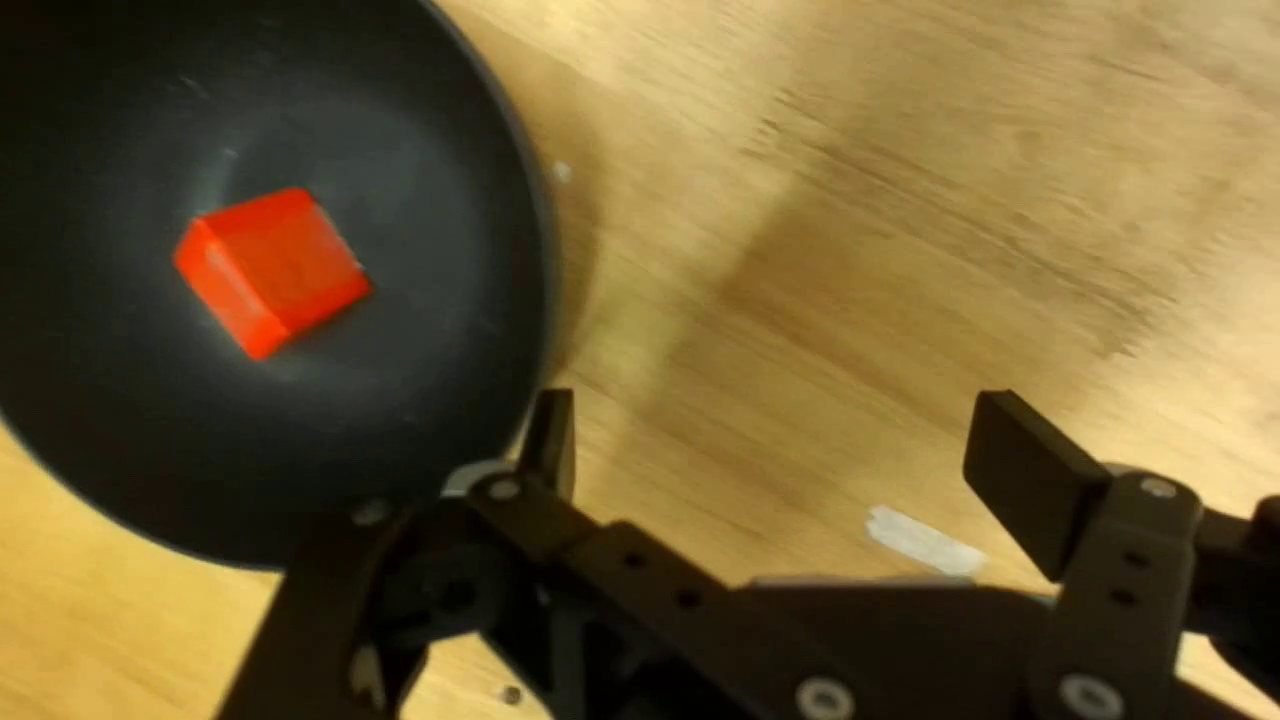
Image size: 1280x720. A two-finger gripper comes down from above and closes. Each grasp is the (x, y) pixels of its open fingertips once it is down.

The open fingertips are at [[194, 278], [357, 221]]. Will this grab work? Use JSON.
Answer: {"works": true}

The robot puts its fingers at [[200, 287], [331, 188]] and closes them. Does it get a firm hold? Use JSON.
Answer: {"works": true}

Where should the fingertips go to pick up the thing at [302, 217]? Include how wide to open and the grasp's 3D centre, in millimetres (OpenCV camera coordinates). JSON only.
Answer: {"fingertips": [[206, 318], [373, 226]], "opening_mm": 70, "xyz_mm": [-116, -29, 239]}

